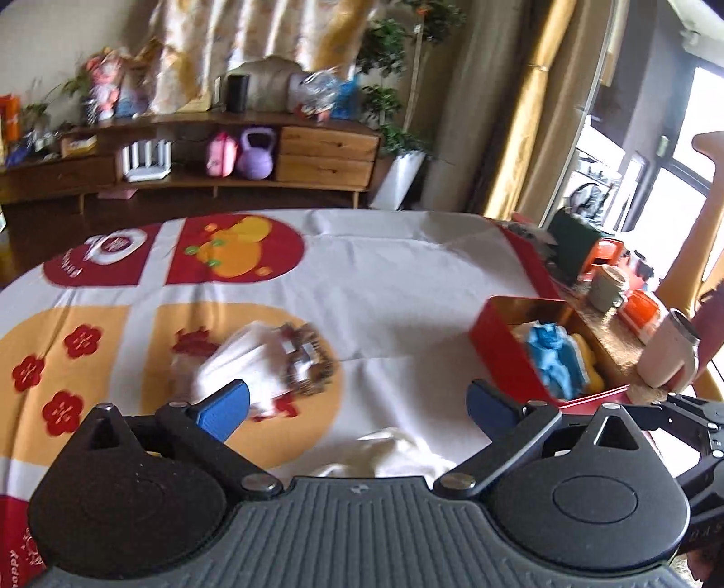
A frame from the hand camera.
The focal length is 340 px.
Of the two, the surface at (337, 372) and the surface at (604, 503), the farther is the surface at (337, 372).
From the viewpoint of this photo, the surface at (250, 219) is 58.4 centimeters away.
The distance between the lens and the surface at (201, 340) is 34.8 centimeters.
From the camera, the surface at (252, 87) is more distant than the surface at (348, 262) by 100.7 centimeters.
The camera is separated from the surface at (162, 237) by 48.9 centimeters.
